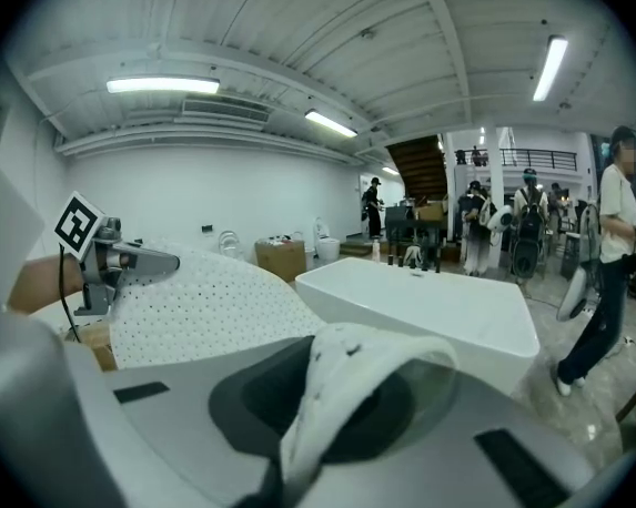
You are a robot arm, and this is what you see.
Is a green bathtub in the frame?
no

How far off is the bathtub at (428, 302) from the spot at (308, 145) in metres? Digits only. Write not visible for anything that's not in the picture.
3.67

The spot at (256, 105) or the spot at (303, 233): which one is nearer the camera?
spot at (256, 105)

